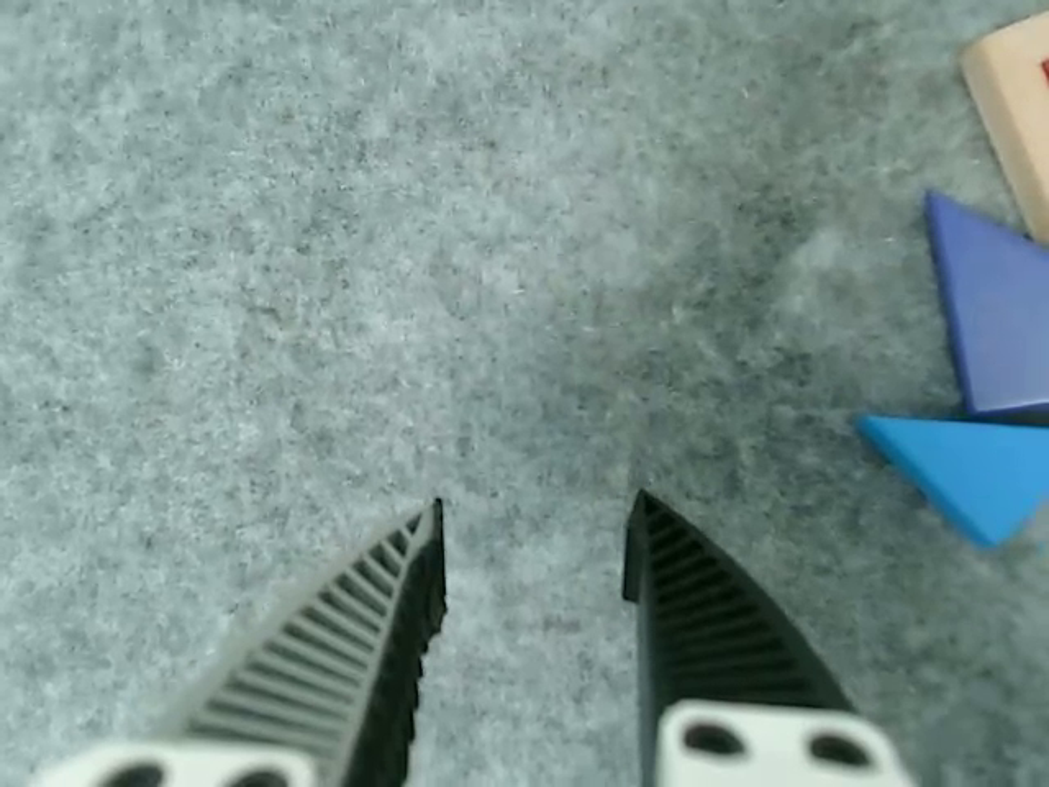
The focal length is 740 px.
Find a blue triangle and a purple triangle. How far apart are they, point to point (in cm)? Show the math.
Blue triangle: pixel (967, 469), depth ≈ 12.8 cm
Purple triangle: pixel (994, 320), depth ≈ 13.5 cm
Offset across the image ≈ 2.8 cm
Depth offset = 13.5 - 12.8 = 0.7 cm
Distance = sqrt(offset across the image^2 + depth offset^2) = sqrt(2.8^2 + 0.7^2) = 2.9 cm
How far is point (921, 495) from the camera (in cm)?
14.2
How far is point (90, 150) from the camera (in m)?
0.161
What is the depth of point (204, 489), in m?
0.157
